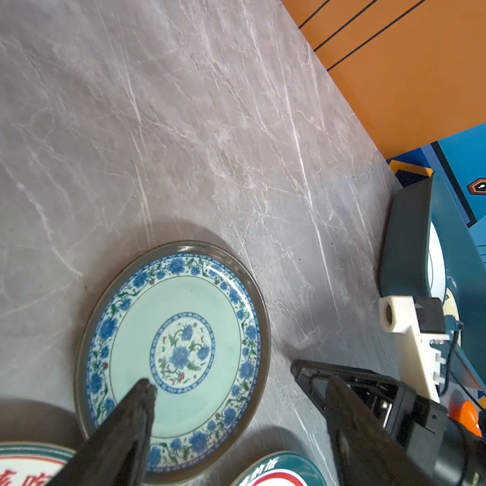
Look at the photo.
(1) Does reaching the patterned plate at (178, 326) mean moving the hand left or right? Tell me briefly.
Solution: Left.
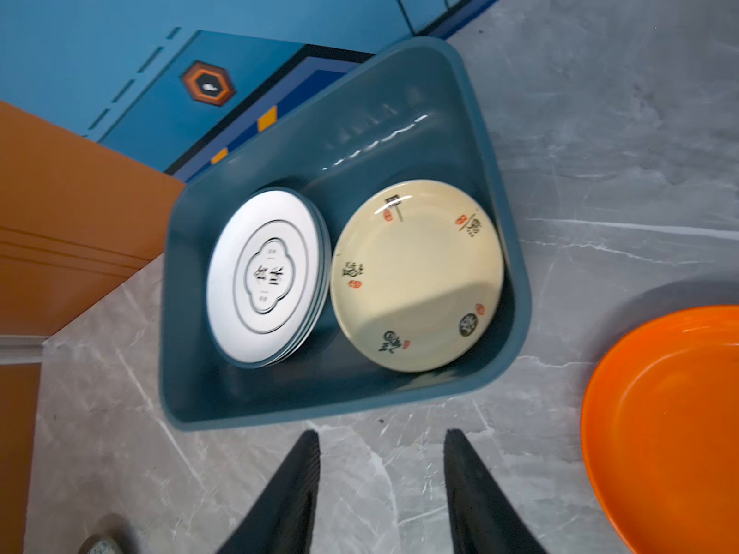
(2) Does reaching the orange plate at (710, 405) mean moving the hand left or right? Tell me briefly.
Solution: Right.
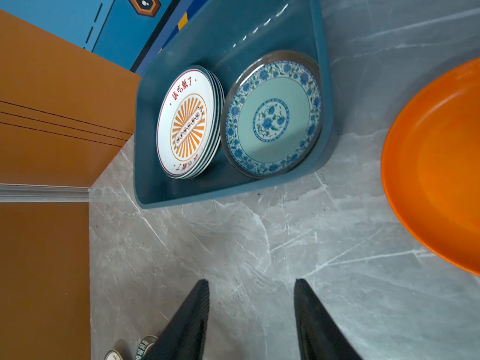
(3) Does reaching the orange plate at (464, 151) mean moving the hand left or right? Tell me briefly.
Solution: Right.
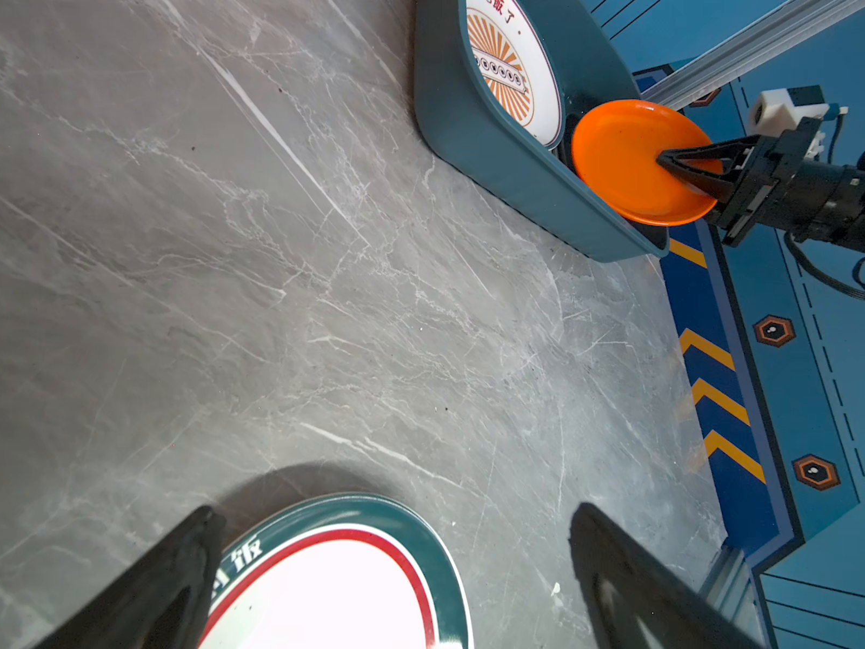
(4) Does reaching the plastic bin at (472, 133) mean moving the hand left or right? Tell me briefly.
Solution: Right.
